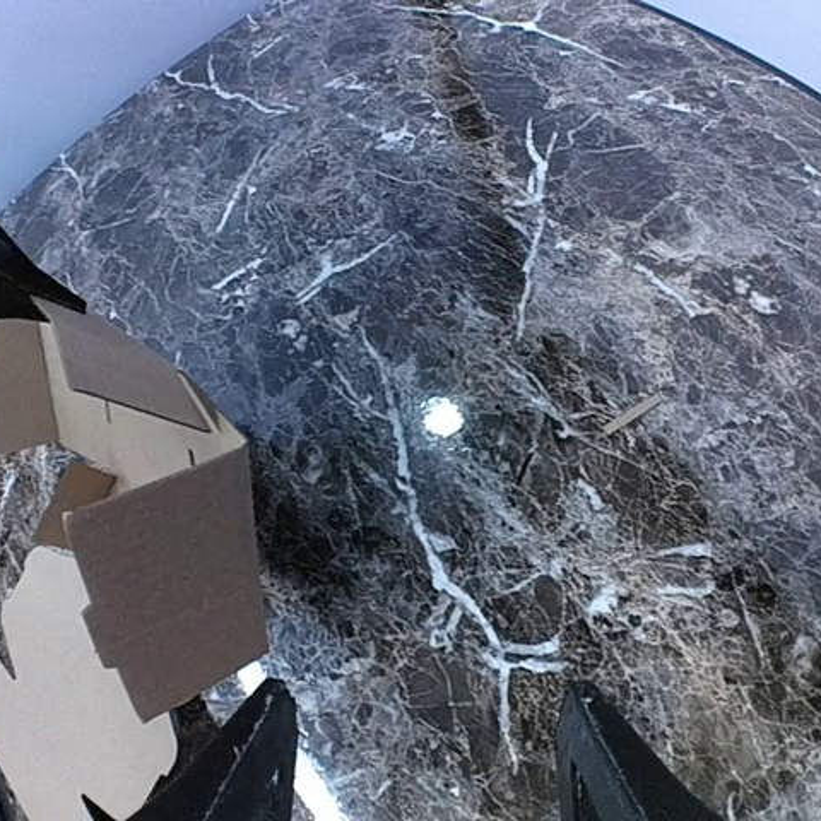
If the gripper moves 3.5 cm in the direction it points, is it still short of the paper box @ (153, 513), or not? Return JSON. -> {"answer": true}
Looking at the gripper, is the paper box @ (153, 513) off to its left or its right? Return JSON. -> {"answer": "left"}
